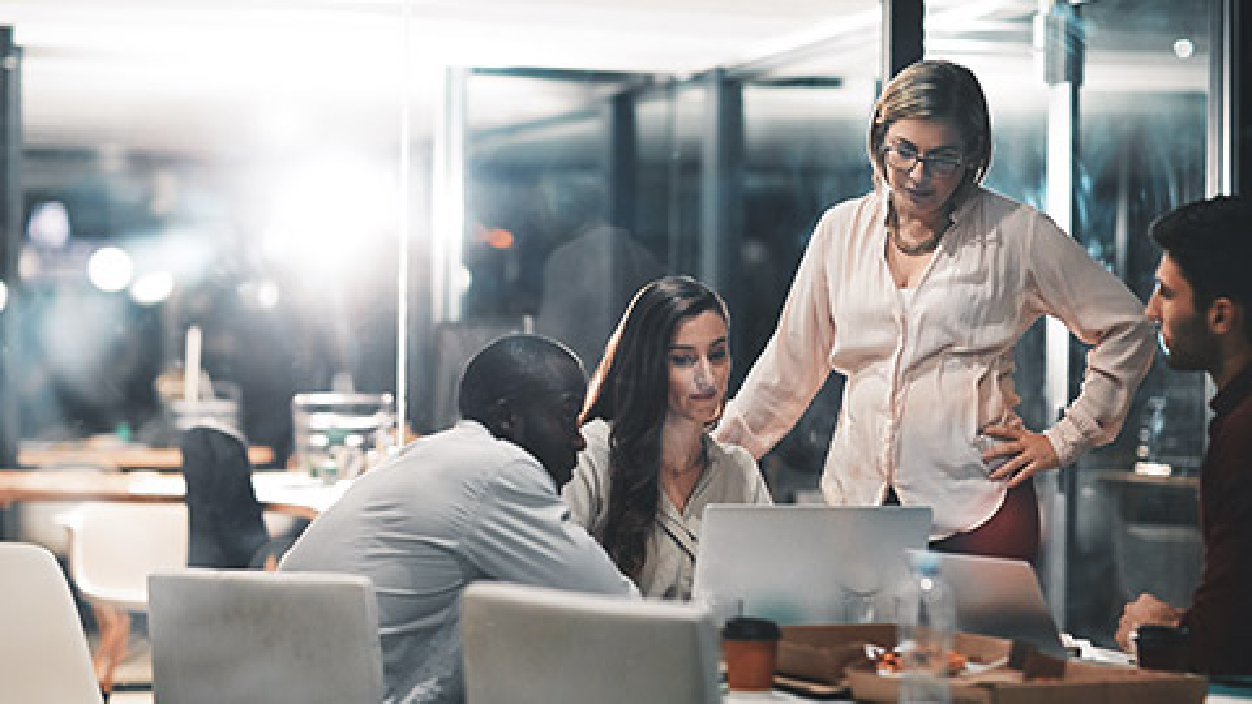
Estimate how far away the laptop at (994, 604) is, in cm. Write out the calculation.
Opposite edges: (938, 554), (1066, 656)
True size ≈ 28.8 cm
Size in the image = √((1066 - 938)² + (656 - 554)²) = 164 px
Focal length ≈ 1730 px
Distance = focal length · true size / size in the image = 1730 · 28.8 / 164 = 303.8 cm
